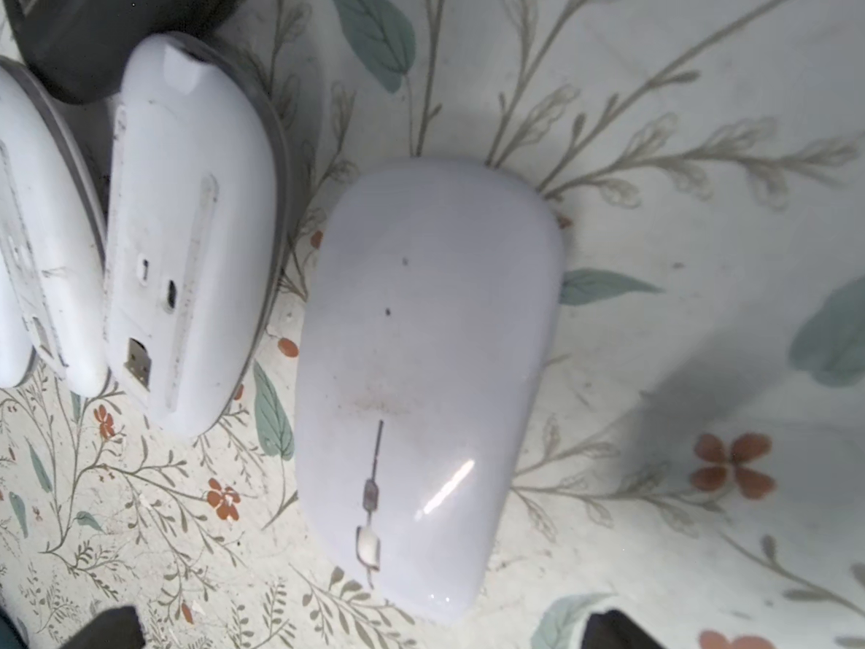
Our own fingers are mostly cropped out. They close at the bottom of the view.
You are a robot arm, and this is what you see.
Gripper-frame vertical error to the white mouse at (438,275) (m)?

up: 0.057 metres

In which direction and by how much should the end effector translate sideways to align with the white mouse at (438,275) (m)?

right: 0.014 metres

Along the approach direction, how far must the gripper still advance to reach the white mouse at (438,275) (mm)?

approx. 35 millimetres

